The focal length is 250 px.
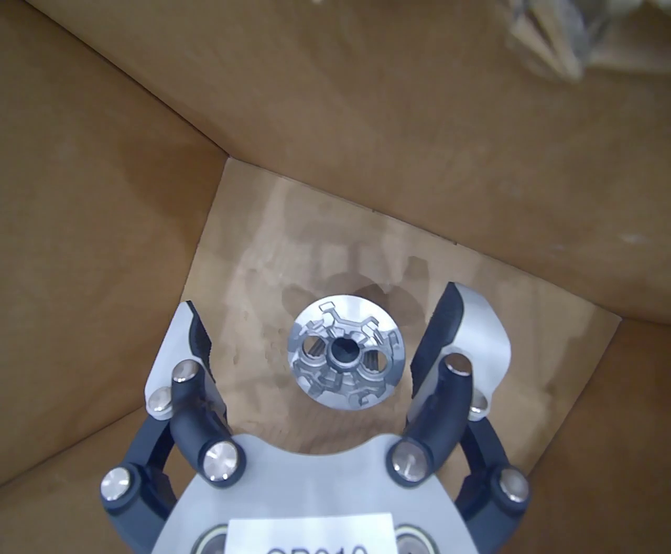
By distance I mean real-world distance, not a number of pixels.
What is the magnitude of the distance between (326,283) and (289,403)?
9.3 cm

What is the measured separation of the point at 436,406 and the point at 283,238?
0.142 metres

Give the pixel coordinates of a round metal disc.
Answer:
(345, 357)

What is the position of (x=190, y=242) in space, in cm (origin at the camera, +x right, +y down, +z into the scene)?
(-10.2, -2.8, 18.4)

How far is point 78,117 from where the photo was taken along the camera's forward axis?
92mm

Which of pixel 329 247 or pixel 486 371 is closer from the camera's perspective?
pixel 486 371

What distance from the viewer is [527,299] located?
0.503 feet

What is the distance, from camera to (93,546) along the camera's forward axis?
0.377 feet

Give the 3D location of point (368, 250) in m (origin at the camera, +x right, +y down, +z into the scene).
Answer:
(0.026, -0.019, 0.170)

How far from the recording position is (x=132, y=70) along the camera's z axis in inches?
3.68

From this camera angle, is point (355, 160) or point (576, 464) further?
point (576, 464)

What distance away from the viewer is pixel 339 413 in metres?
0.183

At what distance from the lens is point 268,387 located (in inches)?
7.56

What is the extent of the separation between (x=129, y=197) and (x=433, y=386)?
163mm

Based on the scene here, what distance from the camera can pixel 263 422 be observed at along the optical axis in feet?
0.639

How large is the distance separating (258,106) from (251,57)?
0.028m

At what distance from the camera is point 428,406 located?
2.84 inches

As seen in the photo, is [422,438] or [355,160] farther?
[355,160]
